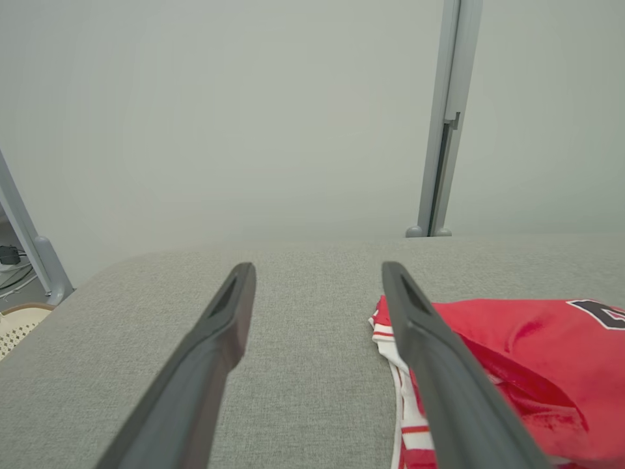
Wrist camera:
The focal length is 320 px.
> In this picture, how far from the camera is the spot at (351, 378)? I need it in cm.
around 23.9 cm
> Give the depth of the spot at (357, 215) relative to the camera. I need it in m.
around 0.773 m
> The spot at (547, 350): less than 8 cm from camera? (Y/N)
N
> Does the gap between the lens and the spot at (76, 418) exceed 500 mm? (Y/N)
N
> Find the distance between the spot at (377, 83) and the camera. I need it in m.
around 0.642 m
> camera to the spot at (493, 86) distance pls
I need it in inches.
around 24.3 in
